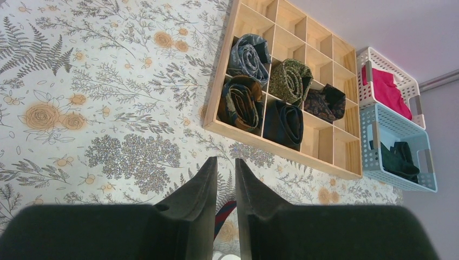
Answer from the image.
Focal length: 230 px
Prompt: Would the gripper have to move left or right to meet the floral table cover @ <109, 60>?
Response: left

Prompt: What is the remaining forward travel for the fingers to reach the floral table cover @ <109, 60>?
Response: 292 millimetres

